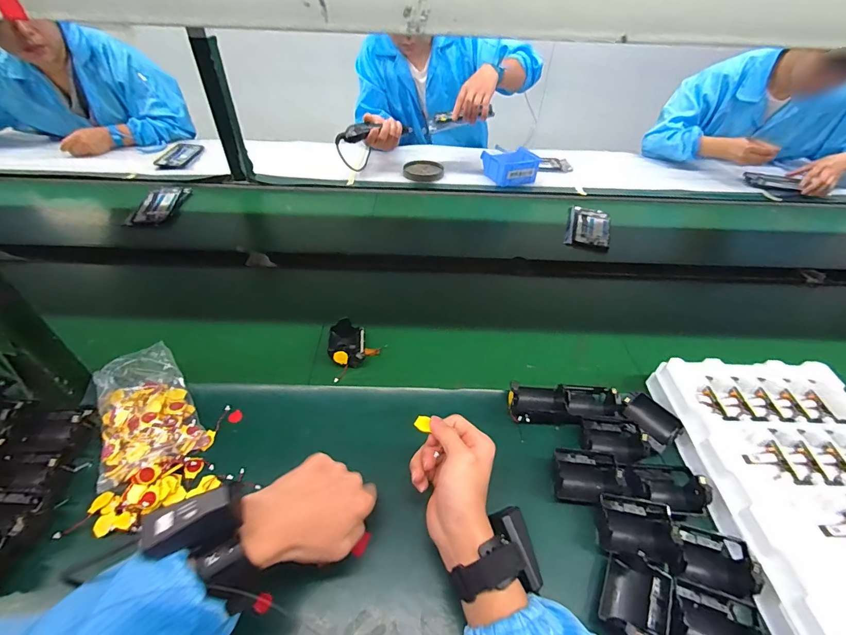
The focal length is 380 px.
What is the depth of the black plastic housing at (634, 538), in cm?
40.8
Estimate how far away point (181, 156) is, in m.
1.125
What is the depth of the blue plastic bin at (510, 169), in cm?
107.5
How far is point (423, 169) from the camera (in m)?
1.071
